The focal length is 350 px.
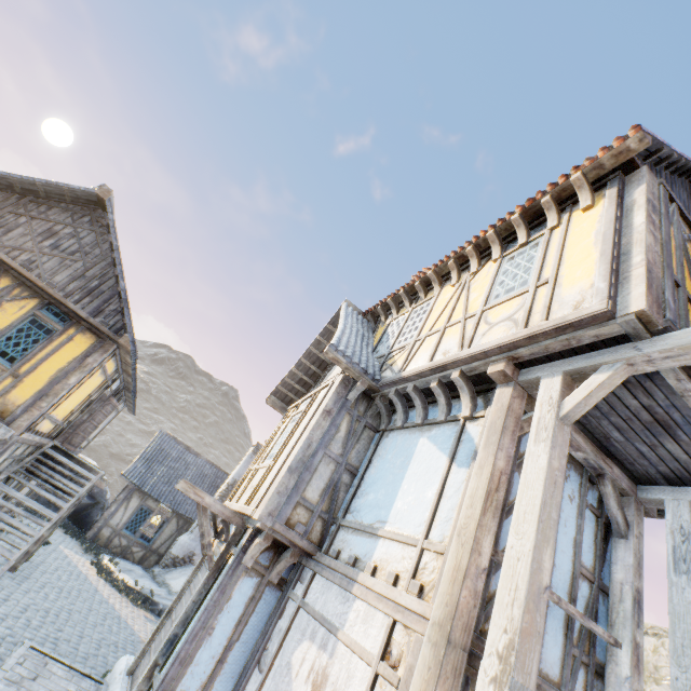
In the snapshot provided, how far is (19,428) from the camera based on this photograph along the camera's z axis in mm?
8125

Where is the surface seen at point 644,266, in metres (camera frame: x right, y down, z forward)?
(3.09, -0.82, 3.57)

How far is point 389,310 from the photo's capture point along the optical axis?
31.0 ft

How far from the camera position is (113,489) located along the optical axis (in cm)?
4462

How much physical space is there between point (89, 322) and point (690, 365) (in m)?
11.8

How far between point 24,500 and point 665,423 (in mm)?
13390

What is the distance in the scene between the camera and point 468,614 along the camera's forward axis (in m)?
3.08

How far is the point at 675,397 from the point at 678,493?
192 cm

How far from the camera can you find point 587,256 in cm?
427

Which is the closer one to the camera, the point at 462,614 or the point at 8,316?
the point at 462,614

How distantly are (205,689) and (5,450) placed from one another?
284 inches

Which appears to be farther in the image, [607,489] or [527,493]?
[607,489]

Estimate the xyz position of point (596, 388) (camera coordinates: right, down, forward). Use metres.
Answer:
(2.54, 0.43, 3.50)

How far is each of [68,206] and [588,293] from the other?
12.5m

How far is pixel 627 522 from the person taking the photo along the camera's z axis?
15.9 feet

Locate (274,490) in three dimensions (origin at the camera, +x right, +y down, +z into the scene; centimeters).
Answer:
(-116, 237, 564)

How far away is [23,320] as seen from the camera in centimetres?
869

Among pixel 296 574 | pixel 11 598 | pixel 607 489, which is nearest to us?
pixel 607 489

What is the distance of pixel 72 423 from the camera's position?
12.5m

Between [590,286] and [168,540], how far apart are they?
21.4m

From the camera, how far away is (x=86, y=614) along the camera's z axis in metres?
10.0

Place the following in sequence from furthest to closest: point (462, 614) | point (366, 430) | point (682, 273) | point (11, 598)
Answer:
point (11, 598) → point (366, 430) → point (682, 273) → point (462, 614)

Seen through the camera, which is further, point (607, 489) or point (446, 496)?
point (607, 489)
